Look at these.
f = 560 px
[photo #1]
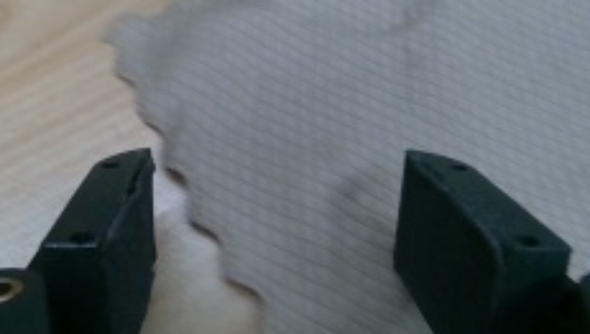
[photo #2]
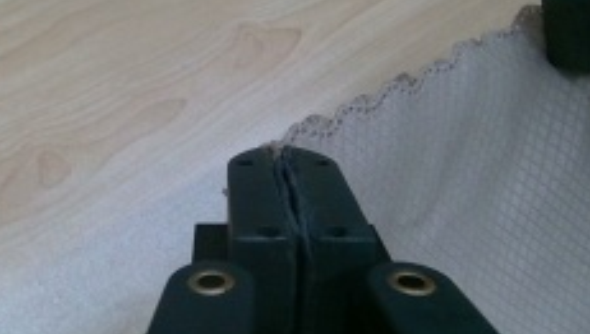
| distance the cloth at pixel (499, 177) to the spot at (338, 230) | 97 millimeters. |
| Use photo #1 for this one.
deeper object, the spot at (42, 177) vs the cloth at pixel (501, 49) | The cloth at pixel (501, 49). |
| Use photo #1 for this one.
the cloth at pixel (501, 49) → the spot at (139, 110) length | 87 millimeters. |
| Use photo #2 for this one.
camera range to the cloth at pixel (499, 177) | 163 millimeters. |
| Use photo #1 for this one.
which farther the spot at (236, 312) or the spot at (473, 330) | The spot at (236, 312). |
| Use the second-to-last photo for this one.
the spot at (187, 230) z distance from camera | 110 millimeters. |
